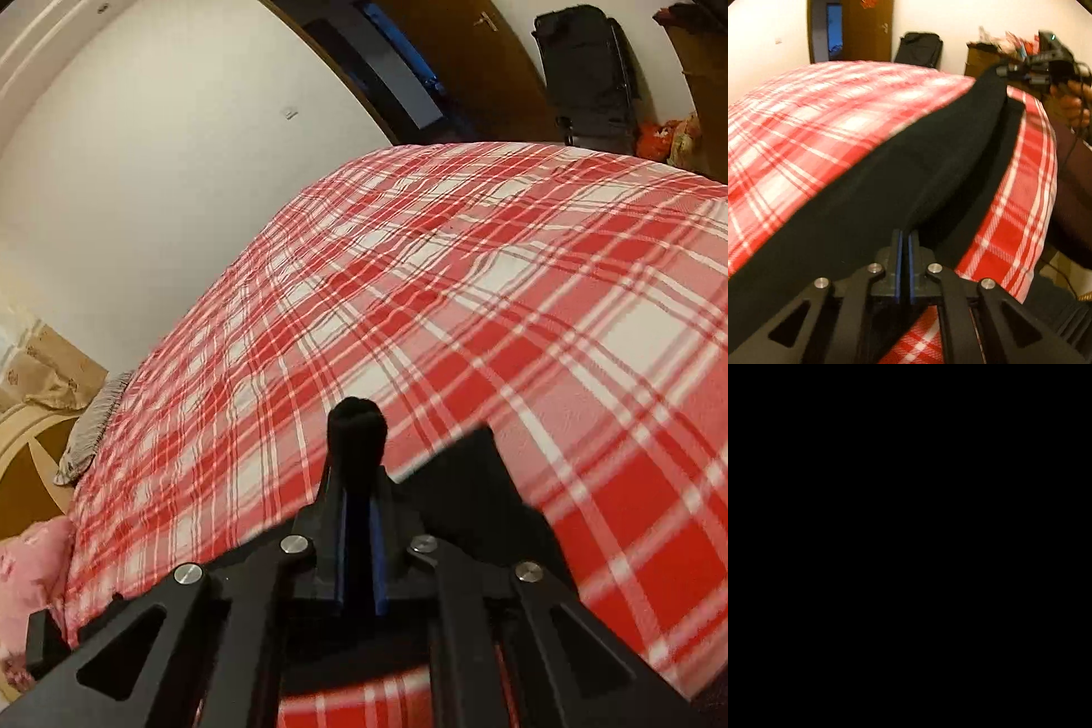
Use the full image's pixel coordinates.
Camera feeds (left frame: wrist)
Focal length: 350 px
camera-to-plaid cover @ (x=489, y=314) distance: 10.6 in
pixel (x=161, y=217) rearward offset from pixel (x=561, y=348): 64.4 in
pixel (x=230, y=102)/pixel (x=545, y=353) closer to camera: pixel (x=545, y=353)
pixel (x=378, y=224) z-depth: 24.0 in
